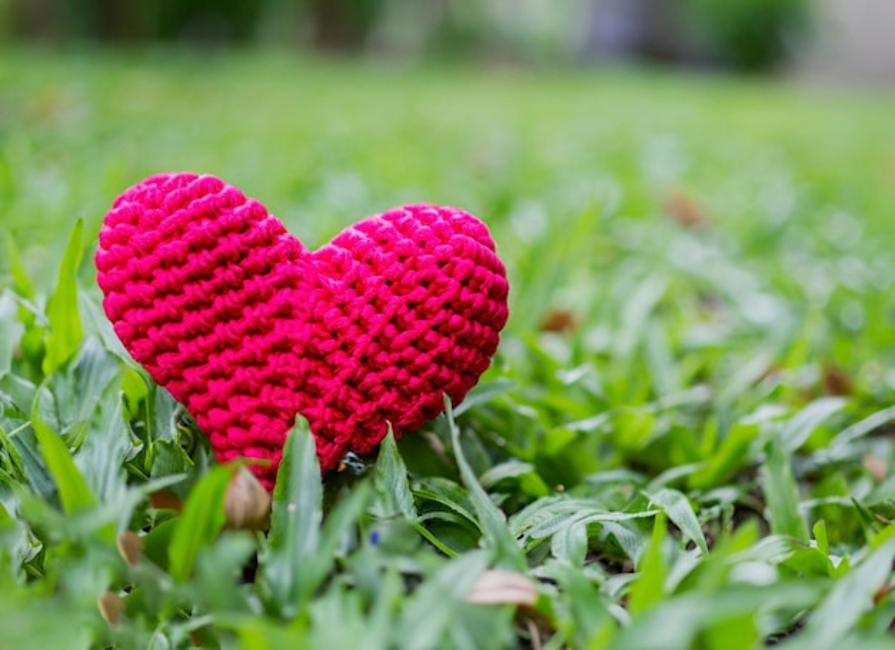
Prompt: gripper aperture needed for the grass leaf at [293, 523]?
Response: 0.9 cm

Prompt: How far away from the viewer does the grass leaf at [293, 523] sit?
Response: 28.9 cm

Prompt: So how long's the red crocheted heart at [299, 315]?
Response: 8.4 cm

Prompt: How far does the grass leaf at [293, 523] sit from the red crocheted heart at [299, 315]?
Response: 5.1 cm

